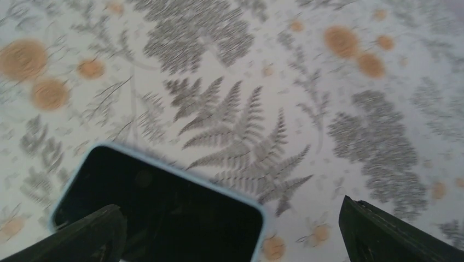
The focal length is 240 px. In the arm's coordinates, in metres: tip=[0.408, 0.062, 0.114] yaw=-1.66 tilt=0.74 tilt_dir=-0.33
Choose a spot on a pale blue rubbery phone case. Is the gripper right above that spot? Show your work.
Pale blue rubbery phone case: at (108, 144)
Spot straight below the gripper: (214, 208)
Gap right in the image ≈ -0.087 m
Gap up in the image ≈ 0.050 m
Image right, in the arm's axes = (cos(yaw), sin(yaw)) = (cos(-1.66), sin(-1.66)) = (-0.089, -0.996)
Image up, in the arm's axes = (-sin(yaw), cos(yaw)) = (0.996, -0.089)
Move = gap right · image right + gap up · image up = -0.087 · (-0.089, -0.996) + 0.050 · (0.996, -0.089) = (0.058, 0.082) m
Target = tip + move = (0.408, 0.062) + (0.058, 0.082) = (0.466, 0.144) m
Length of the move = √(0.058² + 0.082²) = 0.100 m
Lined up (within 0.02 m)? 0.100 ≥ 0.02, so no
